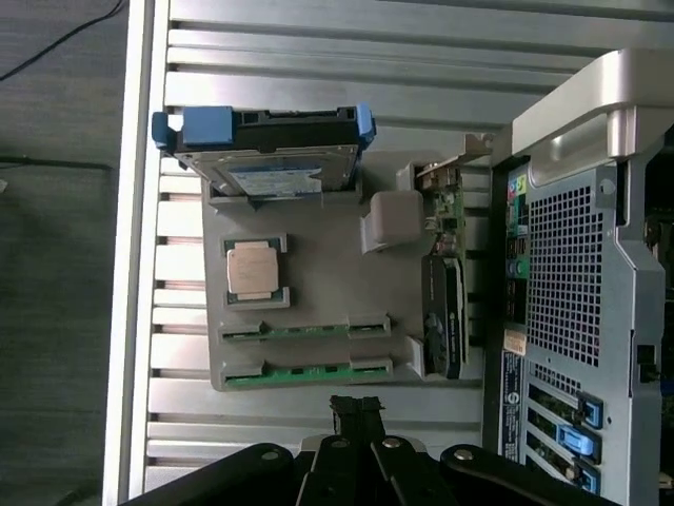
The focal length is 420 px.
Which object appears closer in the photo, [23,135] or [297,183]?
[297,183]

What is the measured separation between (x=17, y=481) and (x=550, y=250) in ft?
4.982

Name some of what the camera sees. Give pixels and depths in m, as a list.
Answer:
- tray (316, 264): 0.372 m
- processor (253, 268): 0.357 m

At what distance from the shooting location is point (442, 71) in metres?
0.388

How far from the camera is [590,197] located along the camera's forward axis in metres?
0.255

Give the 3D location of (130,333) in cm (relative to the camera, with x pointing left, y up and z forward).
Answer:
(18.7, -6.9, 37.3)

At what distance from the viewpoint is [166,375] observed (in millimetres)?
374

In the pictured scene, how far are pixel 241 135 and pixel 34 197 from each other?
1.308 meters

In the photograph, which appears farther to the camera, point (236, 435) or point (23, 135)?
point (23, 135)

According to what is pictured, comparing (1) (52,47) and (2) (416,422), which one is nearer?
(2) (416,422)

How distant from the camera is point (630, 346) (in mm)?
218

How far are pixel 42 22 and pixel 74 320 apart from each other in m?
0.906

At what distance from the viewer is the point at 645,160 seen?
0.235 m

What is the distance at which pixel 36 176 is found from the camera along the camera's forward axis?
1221 millimetres

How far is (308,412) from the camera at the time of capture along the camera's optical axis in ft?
1.223

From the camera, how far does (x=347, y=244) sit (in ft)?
1.229

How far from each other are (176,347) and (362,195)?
0.217 m

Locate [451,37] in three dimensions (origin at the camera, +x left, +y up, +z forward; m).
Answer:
(-0.109, 0.209, 0.390)
